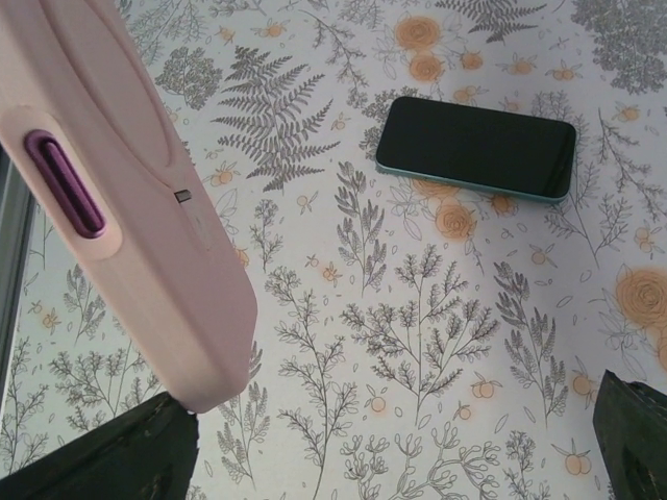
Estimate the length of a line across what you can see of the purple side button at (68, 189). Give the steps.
Physical span ≈ 1.9 cm
Edges: (33, 131), (97, 237)
Span in the image = √((97 - 33)² + (237 - 131)²) = 124 px
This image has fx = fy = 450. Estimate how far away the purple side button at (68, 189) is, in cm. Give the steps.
Depth = focal length × physical span / span in the image = 450 × 1.9 / 124 = 6.9 cm
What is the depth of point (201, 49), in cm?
40.3
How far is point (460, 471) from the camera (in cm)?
27.0
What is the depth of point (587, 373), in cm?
28.6
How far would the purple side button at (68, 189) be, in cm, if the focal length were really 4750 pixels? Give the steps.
Depth = focal length × physical span / span in the image = 4750 × 1.9 / 124 = 72.8 cm
